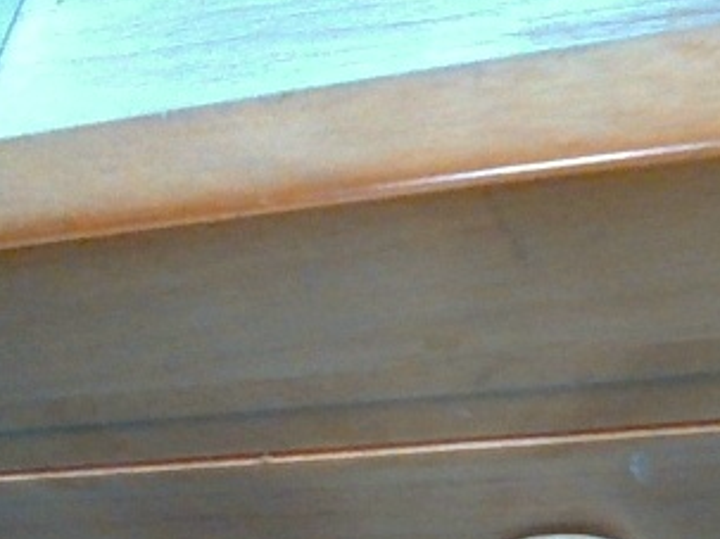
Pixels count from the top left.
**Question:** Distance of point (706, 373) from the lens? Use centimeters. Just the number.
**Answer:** 9.0

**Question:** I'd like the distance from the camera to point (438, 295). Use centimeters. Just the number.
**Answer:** 8.5

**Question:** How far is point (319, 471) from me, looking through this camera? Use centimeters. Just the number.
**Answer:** 11.2

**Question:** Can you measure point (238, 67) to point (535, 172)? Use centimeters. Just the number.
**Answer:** 20.8

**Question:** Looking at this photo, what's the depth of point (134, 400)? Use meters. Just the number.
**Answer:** 0.103

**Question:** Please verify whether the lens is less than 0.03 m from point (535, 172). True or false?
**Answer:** false

